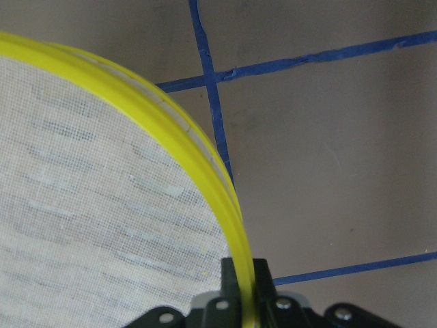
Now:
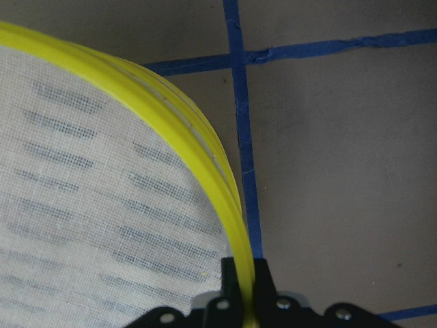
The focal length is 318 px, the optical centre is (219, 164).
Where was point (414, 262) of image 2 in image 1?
[364, 228]
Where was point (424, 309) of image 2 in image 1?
[375, 265]
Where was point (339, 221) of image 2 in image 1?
[299, 197]
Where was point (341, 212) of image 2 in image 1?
[300, 190]
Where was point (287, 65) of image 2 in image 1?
[248, 80]
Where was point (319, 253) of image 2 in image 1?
[285, 222]
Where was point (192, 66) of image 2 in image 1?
[176, 86]
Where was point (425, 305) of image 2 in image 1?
[376, 261]
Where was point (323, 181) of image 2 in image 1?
[284, 167]
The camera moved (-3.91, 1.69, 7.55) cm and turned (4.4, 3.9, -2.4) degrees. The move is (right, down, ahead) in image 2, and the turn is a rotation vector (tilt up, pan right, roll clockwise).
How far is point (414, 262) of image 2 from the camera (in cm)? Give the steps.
Match in image 1: (364, 228)
Lens distortion: small
With the camera's turn undone = (364, 228) rotated by (-4.4, -3.9, 2.4) degrees = (338, 257)
Disparity in x = 338 − 414 = -76 px
Pixels from centre = 338 − 219 = 119 px
Depth = (focal length × move right − pixels from centre × move ahead) / disparity = (318 × (-3.91) − 119 × 7.55) / (-76) = (-1243.38 − 898.45) / (-76) = -2141.83 / (-76) = 28.2 cm
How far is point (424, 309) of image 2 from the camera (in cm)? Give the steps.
Match in image 1: (375, 265)
Lens distortion: small
With the camera's turn undone = (375, 265) rotated by (-4.4, -3.9, 2.4) degrees = (348, 295)
Disparity in x = 348 − 424 = -76 px
Pixels from centre = 348 − 219 = 129 px
Depth = (focal length × move right − pixels from centre × move ahead) / disparity = (318 × (-3.91) − 129 × 7.55) / (-76) = (-1243.38 − 973.95) / (-76) = -2217.33 / (-76) = 29.2 cm
